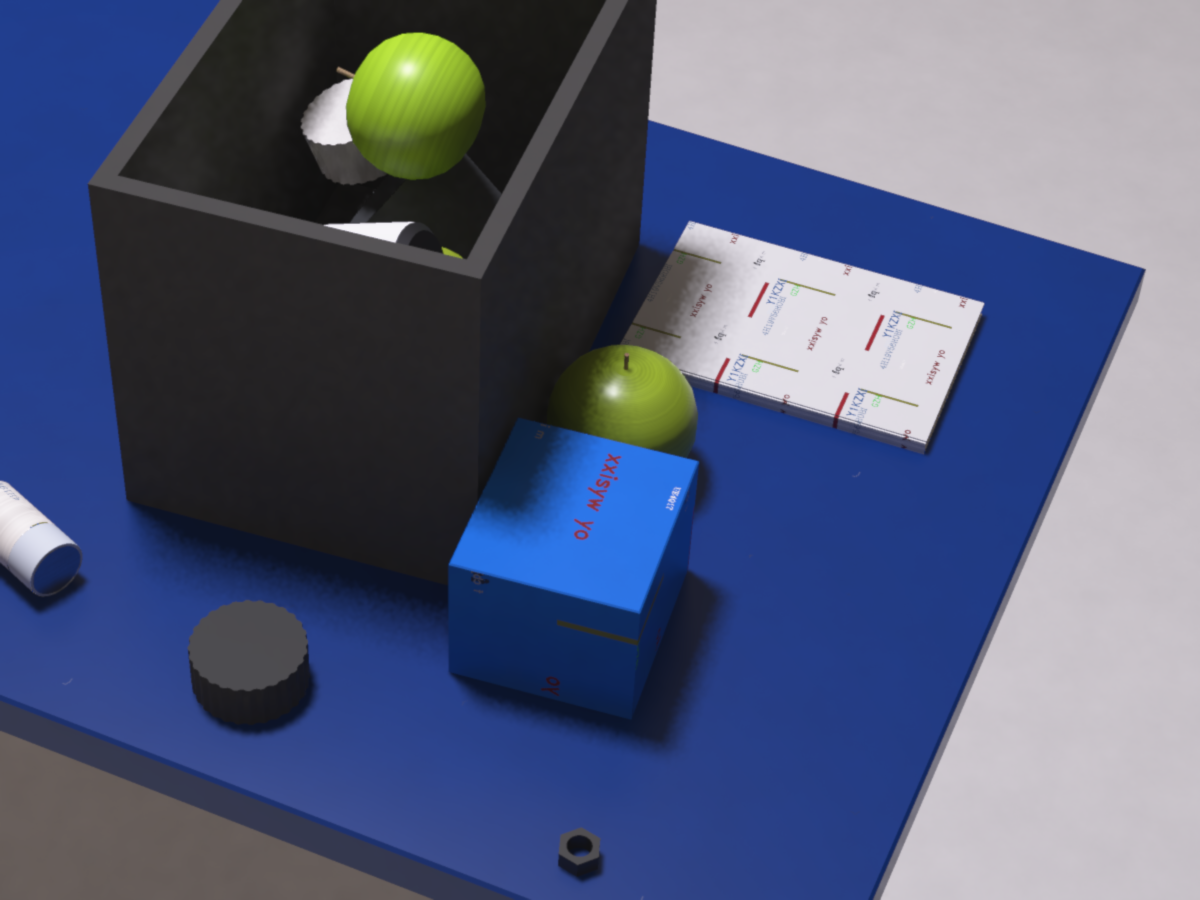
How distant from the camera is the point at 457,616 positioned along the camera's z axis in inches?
51.24

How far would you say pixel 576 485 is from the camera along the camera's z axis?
1.32 meters

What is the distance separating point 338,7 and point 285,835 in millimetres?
500

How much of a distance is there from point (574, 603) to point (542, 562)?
27 mm

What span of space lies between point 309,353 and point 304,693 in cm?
17.3

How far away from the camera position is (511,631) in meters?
1.30

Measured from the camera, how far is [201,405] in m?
1.34

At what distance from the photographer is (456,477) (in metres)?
1.32

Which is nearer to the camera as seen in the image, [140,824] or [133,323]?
[133,323]

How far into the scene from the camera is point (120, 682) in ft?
4.33

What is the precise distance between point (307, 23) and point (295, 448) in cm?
27.5

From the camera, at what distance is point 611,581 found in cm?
127.3

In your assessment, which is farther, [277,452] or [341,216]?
[341,216]

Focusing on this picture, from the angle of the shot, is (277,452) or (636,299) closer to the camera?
(277,452)

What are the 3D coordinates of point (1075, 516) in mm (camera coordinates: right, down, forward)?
(489, 68, 2680)

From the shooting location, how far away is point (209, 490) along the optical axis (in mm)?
1383

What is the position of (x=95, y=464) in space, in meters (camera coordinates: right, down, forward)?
(-0.276, 0.008, 1.428)
